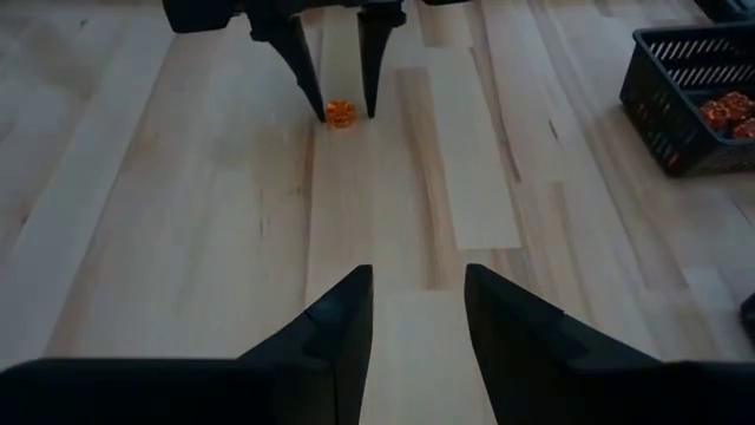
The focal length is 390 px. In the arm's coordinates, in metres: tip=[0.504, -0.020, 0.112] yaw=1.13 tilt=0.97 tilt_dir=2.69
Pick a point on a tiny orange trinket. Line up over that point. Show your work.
Tiny orange trinket: at (339, 110)
Going straight down, the gripper lands at: (397, 373)
Gap right in the image ≈ -0.042 m
Gap up in the image ≈ 0.186 m
Image right, in the arm's axes = (cos(yaw), sin(yaw)) = (cos(1.13), sin(1.13)) = (0.427, 0.904)
Image up, in the arm's axes = (-sin(yaw), cos(yaw)) = (-0.904, 0.427)
Move = gap right * image right + gap up * image up = -0.042 * (0.427, 0.904) + 0.186 * (-0.904, 0.427) = (-0.186, 0.041) m
New position = tip + move = (0.504, -0.020) + (-0.186, 0.041) = (0.318, 0.021) m
Length of the move = sqrt((-0.186)^2 + 0.041^2) = 0.190 m
Already lined up (within 0.02 m)? 0.190 >= 0.02, so no
